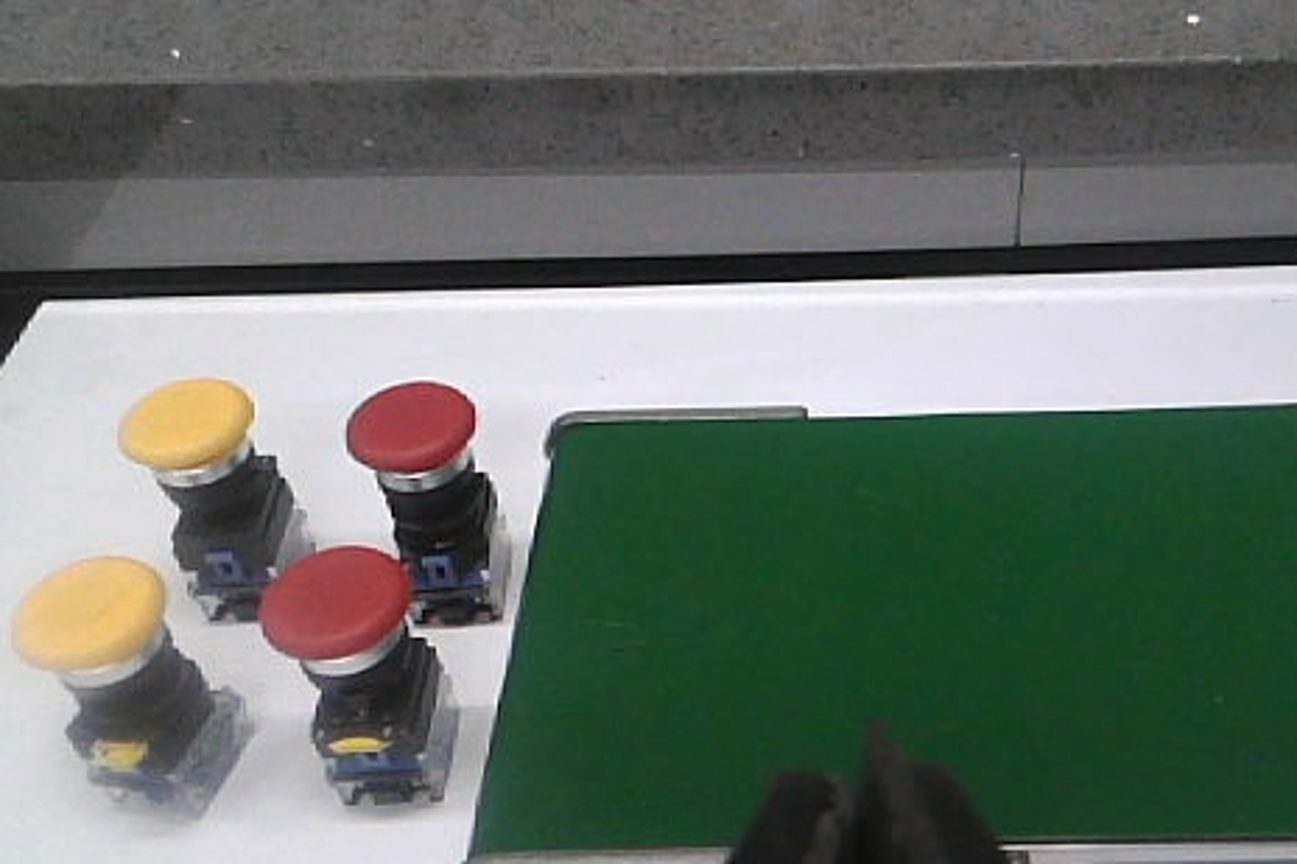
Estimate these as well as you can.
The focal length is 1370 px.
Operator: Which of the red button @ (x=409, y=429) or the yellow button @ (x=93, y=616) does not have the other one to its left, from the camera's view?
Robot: The yellow button
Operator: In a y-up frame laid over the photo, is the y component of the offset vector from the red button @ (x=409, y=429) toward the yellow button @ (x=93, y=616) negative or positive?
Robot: Negative
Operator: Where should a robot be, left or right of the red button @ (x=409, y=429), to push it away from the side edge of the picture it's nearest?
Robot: Left
